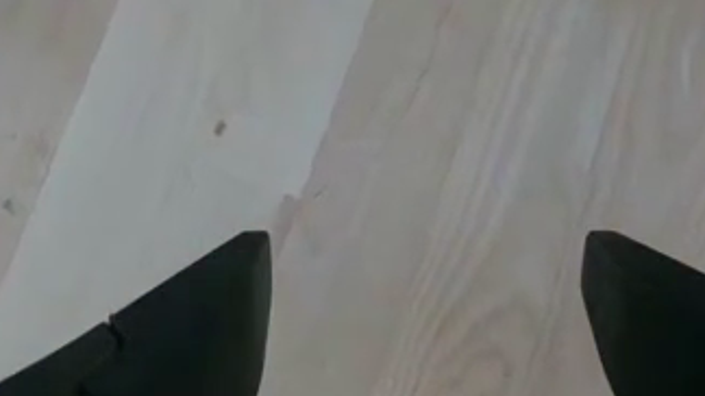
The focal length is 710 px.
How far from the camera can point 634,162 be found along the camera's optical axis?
0.24 meters

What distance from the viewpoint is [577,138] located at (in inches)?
9.67

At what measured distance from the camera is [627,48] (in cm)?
24.7

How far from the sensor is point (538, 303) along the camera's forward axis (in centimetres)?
24.2

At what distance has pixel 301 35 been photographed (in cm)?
25.9

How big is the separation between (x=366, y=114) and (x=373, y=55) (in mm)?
22

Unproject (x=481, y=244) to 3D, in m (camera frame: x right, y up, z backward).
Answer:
(0.045, -0.016, -0.246)

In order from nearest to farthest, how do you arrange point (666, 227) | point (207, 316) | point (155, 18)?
point (207, 316) < point (666, 227) < point (155, 18)

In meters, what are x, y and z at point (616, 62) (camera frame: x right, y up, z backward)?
(0.095, 0.049, -0.247)

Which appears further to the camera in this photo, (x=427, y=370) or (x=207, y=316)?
(x=427, y=370)

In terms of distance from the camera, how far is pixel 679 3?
24.6 centimetres

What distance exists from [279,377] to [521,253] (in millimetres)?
94

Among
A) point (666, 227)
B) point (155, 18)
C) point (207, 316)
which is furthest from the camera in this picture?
point (155, 18)

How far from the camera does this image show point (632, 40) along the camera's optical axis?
24.7 centimetres

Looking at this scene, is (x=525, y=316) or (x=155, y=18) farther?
(x=155, y=18)

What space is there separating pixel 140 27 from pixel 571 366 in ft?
0.65

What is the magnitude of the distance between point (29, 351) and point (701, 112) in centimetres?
25.3

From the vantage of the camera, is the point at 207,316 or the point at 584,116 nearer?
the point at 207,316

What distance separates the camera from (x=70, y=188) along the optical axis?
26.2 centimetres

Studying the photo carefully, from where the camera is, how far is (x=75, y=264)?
25.9 cm

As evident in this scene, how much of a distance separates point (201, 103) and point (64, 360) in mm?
200

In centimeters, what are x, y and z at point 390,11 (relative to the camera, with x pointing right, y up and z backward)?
(1.4, 6.9, -25.6)
